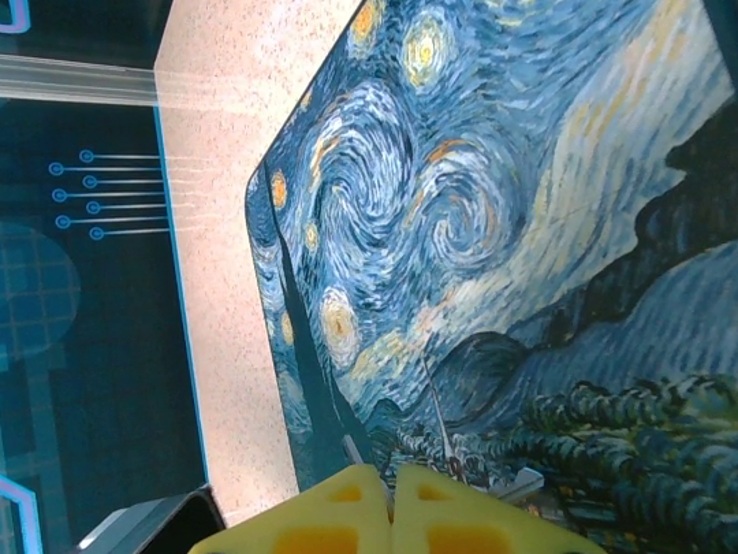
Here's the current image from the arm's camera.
- lens-to-point (x=399, y=71) distance: 11.4 cm
- distant one of point (x=381, y=121), point (x=125, y=457): Point (x=125, y=457)
- farther one between point (x=141, y=238) and point (x=643, y=178): Point (x=141, y=238)
- point (x=707, y=207)/point (x=358, y=97) farther from lens: Point (x=358, y=97)
- point (x=707, y=207) to point (x=141, y=238) dist: 81.4 cm
- distance between point (x=643, y=178) and point (x=358, y=97): 7.7 cm
